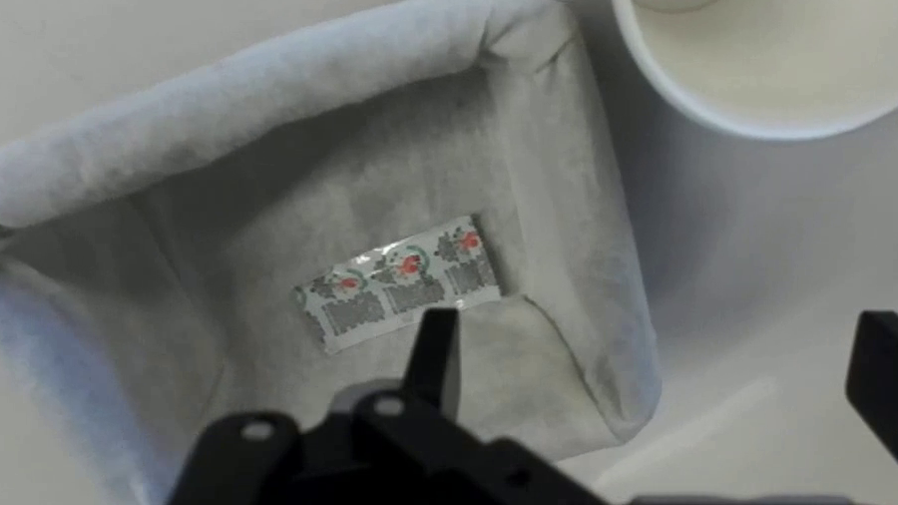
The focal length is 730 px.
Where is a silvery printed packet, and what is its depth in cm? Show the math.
Position in the image: (427, 270)
Opposite edges: (311, 316), (487, 255)
Apparent size = √((487 − 311)² + (316 − 255)²) = 186 px
Real size ≈ 7.2 cm
Depth = focal length × real size / apparent size = 730 × 7.2 / 186 = 28.3 cm
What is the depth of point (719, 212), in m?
0.296
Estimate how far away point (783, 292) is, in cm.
31.7
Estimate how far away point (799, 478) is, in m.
0.369
